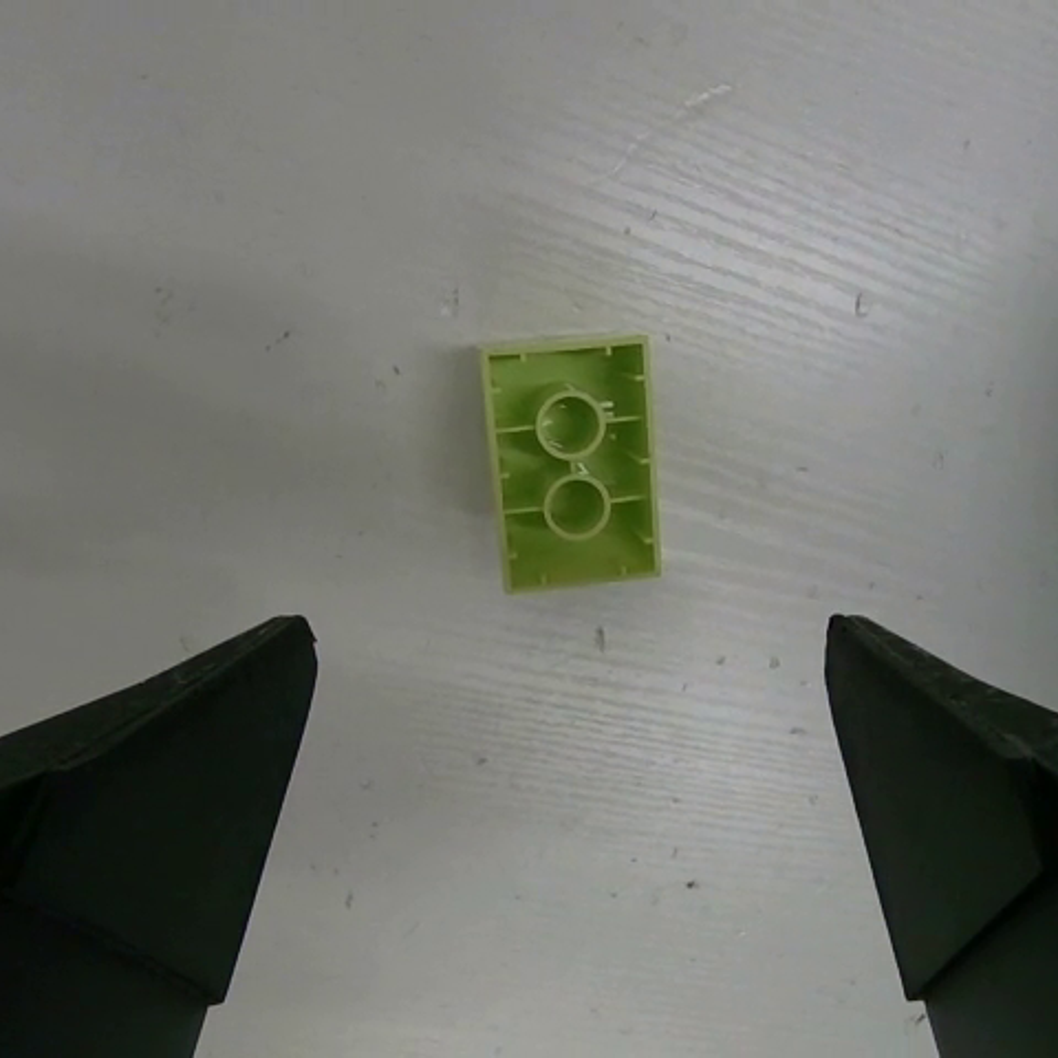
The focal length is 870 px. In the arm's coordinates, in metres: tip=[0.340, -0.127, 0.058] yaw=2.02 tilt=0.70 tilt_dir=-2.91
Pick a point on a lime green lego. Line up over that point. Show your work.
Lime green lego: pixel (569, 402)
Where the gripper would land: (548, 602)
Gap right in the image ≈ 0.005 m
Gap up in the image ≈ 0.039 m
Image right, in the arm's axes = (cos(yaw), sin(yaw)) = (cos(2.02), sin(2.02)) = (-0.434, 0.901)
Image up, in the arm's axes = (-sin(yaw), cos(yaw)) = (-0.901, -0.434)
Move = gap right × image right + gap up × image up = 0.005 × (-0.434, 0.901) + 0.039 × (-0.901, -0.434) = (-0.037, -0.012) m
New position = tip + move = (0.340, -0.127) + (-0.037, -0.012) = (0.303, -0.139) m
Distance to move = √((-0.037)² + (-0.012)²) = 0.039 m
Lined up before the move (within 0.02 m)? 0.039 ≥ 0.02, so no
